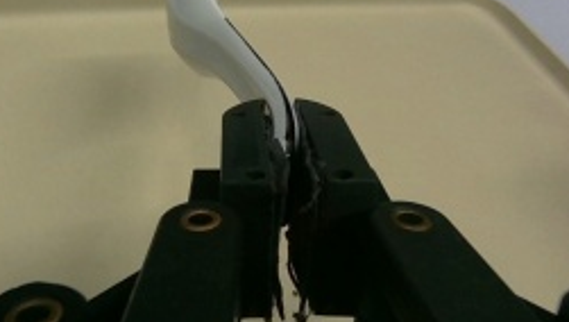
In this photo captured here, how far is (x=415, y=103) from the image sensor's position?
29.3cm

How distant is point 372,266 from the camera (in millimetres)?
72

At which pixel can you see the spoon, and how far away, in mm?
(223, 48), 116 mm

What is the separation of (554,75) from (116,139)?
29.9 cm

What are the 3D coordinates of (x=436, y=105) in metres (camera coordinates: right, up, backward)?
(0.088, 0.033, -0.297)

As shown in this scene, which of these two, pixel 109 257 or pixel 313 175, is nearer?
pixel 313 175

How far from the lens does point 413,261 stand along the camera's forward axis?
64 mm

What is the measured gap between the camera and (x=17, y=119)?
19.8cm

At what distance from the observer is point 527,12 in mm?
413

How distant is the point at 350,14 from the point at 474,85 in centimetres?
9.0

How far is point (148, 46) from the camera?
24.8 centimetres

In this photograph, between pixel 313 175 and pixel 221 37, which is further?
pixel 221 37

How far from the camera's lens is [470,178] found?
27.0 centimetres

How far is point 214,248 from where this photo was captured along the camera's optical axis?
0.066 m

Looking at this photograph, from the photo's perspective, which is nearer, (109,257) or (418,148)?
(109,257)

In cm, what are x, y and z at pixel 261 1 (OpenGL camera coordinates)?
(-1.4, 9.8, -29.6)

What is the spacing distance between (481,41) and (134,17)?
0.241 m

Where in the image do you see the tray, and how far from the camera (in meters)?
(477, 116), 0.304 meters

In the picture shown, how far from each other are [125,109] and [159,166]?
0.034m
